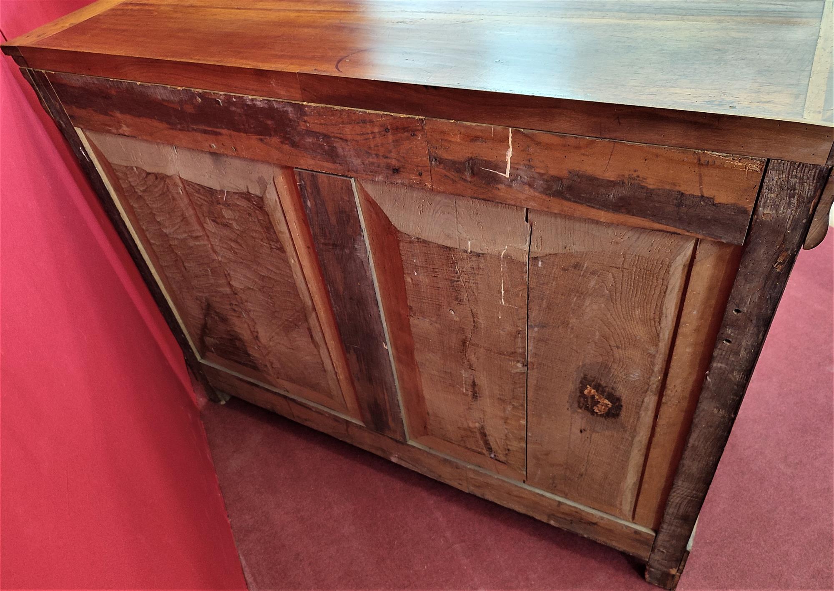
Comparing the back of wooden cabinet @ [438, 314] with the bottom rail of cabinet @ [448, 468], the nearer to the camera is the back of wooden cabinet.
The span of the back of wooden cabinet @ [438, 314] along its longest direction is 3.8 ft.
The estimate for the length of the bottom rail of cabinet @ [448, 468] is 3.4 ft.
